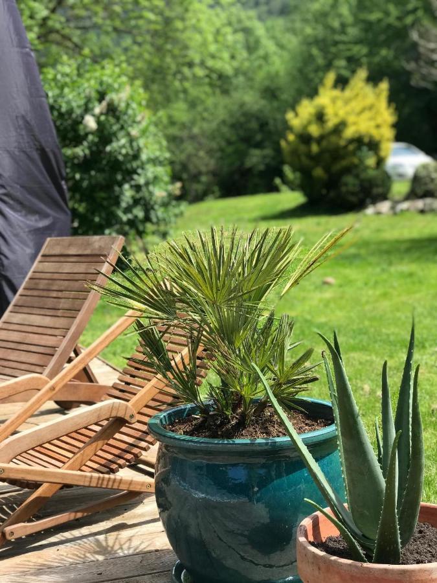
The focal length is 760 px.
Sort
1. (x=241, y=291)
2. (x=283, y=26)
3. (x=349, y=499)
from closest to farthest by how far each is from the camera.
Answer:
1. (x=349, y=499)
2. (x=241, y=291)
3. (x=283, y=26)

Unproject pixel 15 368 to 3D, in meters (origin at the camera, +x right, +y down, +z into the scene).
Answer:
(-1.12, 0.42, 4.19)

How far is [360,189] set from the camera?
15.3m

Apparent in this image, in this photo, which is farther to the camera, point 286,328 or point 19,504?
point 19,504

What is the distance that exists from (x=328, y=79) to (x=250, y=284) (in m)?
14.3

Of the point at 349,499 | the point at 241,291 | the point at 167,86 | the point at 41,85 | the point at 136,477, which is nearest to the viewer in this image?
the point at 349,499

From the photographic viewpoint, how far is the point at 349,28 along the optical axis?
36.3m

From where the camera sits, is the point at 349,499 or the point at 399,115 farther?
the point at 399,115

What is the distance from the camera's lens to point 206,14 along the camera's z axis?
19.1 meters

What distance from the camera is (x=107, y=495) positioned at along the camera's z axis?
3363 mm

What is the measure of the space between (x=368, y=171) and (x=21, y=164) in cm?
1016

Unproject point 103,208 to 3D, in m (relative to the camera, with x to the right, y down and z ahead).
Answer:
(-1.36, -0.98, 9.05)

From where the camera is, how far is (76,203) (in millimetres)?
9094

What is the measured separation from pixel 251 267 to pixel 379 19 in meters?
35.6

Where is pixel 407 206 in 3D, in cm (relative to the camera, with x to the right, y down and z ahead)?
(372, -166, 1502)

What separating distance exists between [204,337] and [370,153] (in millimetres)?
13371

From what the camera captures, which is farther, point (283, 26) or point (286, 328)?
point (283, 26)

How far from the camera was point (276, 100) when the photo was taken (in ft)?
103

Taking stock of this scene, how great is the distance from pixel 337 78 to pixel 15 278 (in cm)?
3130

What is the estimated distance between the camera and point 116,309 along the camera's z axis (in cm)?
852

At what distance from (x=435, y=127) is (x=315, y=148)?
1876 cm

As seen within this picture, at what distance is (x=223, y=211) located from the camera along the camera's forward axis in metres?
17.8

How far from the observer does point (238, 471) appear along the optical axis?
85.0 inches
